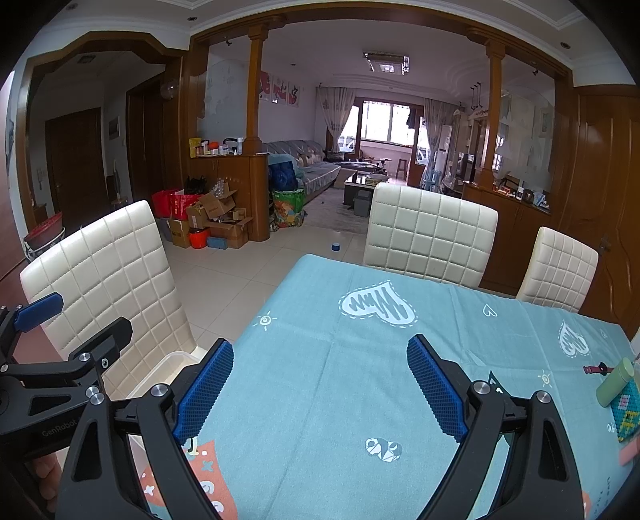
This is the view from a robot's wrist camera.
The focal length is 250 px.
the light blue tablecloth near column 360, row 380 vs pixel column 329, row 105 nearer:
The light blue tablecloth near column 360, row 380
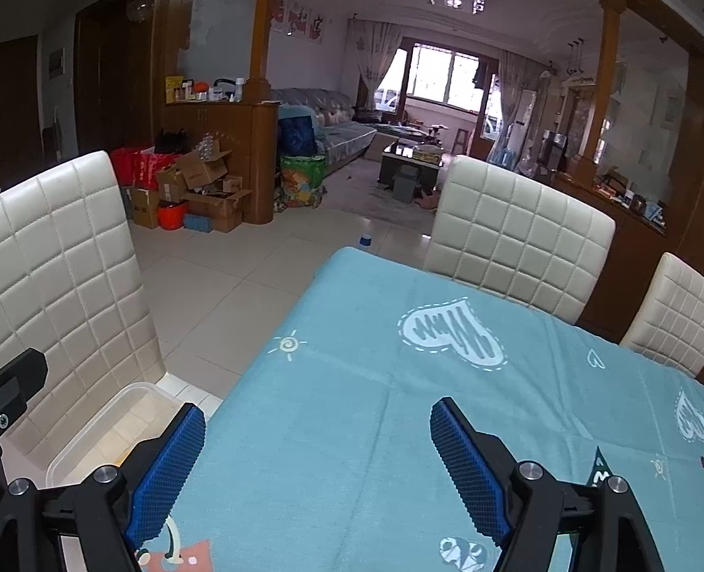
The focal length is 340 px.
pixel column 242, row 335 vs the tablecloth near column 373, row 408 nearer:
The tablecloth near column 373, row 408
